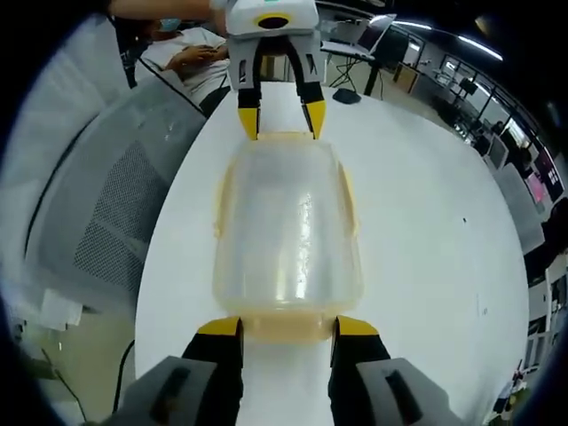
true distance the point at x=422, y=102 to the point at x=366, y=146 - 4237 mm
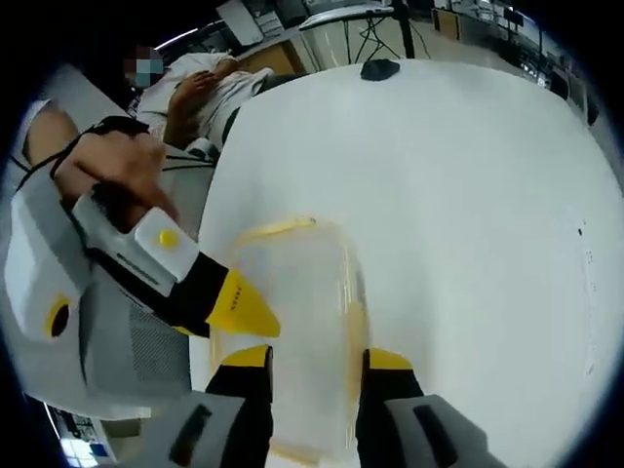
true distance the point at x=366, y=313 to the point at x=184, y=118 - 949 mm
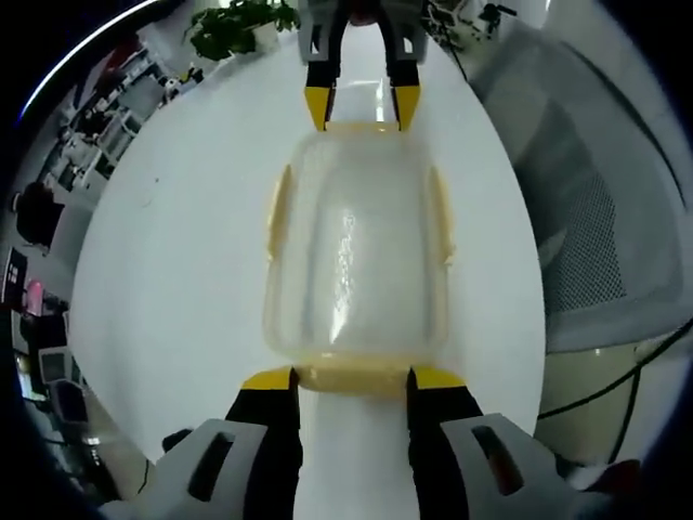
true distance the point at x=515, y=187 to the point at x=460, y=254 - 116 mm
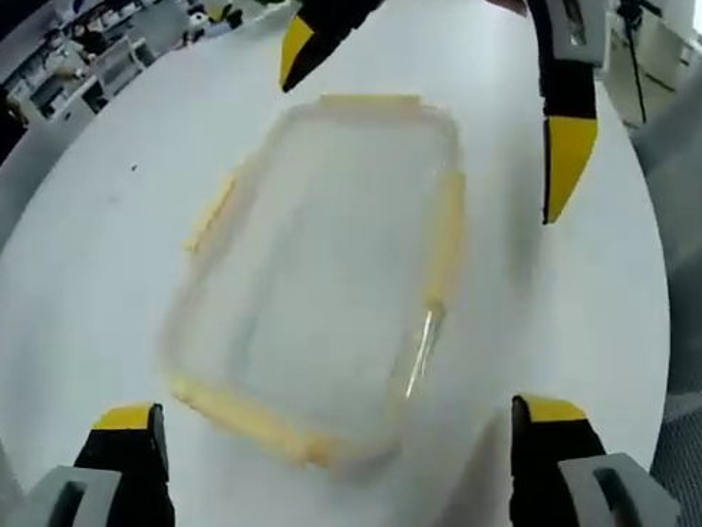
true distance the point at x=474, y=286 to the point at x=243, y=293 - 151 mm
